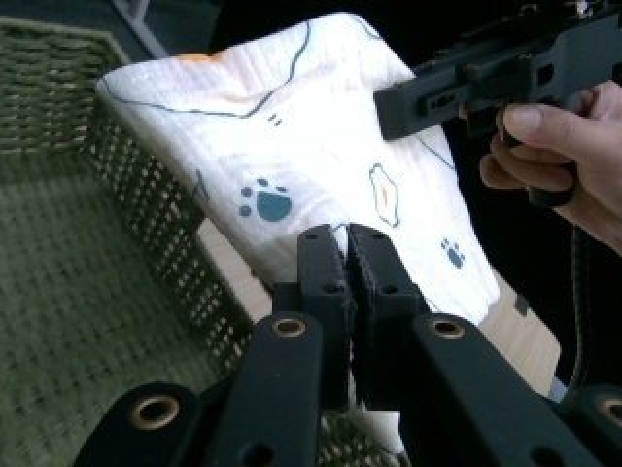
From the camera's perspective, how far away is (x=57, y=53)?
0.935 ft

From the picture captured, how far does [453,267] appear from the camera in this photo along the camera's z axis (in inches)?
8.01

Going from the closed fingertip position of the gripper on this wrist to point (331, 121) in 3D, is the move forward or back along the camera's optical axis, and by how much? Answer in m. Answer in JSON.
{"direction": "forward", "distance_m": 0.059}

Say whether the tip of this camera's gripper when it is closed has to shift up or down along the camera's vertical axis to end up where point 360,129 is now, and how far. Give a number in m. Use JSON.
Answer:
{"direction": "up", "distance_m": 0.053}

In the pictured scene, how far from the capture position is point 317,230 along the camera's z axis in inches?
4.20

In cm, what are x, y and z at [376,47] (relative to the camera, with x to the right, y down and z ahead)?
(2.9, -8.1, 18.5)

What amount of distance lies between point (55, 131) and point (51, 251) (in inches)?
4.07

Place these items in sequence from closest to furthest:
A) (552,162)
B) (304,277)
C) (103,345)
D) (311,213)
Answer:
(304,277) < (311,213) < (552,162) < (103,345)

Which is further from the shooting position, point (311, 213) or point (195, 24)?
point (195, 24)

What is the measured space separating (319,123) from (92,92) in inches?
9.45

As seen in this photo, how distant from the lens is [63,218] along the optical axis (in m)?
0.317

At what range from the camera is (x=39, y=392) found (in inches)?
9.57

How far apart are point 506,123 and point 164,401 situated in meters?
0.202

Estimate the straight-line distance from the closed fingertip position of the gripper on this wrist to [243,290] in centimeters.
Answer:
27.4

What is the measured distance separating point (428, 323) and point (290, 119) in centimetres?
11.1

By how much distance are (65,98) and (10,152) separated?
6.5 centimetres

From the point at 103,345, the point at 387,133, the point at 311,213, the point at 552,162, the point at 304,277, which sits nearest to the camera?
the point at 304,277

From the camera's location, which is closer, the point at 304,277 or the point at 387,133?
the point at 304,277

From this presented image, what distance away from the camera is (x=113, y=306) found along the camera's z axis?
11.72 inches

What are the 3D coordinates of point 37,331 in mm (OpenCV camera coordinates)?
(-173, 62, 262)

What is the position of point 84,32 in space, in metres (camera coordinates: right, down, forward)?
(-0.156, -0.138, 0.285)

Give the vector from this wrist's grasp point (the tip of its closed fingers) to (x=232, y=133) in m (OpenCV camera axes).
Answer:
(-0.034, -0.041, 0.027)

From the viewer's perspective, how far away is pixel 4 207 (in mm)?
298

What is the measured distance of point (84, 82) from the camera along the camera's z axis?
1.027 ft

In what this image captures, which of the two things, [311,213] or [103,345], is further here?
[103,345]

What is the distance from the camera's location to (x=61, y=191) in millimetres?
330

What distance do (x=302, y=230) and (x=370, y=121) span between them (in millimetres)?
99
